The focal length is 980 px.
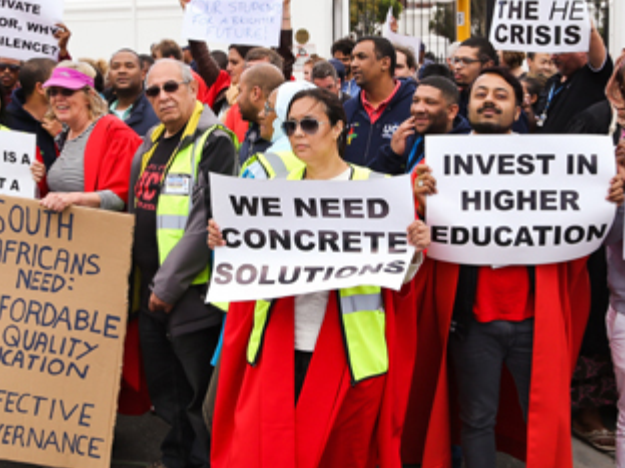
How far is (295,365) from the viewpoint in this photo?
157 inches

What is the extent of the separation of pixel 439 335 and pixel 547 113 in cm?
211

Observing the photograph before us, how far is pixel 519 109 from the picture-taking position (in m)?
4.85

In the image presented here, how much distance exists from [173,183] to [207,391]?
3.30ft

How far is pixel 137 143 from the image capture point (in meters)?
5.28

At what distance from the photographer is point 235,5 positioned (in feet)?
28.8

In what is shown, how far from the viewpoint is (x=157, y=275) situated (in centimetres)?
468

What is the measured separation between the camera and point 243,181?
3999mm

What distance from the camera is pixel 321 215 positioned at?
3.97 meters

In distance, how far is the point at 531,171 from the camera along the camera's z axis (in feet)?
13.6

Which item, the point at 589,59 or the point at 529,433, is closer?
the point at 529,433

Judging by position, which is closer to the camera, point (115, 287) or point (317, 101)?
point (317, 101)

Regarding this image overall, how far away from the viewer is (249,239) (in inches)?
158

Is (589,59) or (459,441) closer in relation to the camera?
(459,441)

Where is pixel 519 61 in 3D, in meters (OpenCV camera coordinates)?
(1.84, -1.54, 8.69)

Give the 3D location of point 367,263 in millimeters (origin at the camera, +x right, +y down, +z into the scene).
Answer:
(217, 112, 3925)

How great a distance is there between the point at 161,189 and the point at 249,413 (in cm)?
134

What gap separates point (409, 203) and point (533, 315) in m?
0.78

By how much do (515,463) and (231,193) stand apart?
2.41 metres

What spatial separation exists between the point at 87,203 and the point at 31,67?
1883 millimetres

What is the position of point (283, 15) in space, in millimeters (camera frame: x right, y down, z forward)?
(-259, -1953, 8606)
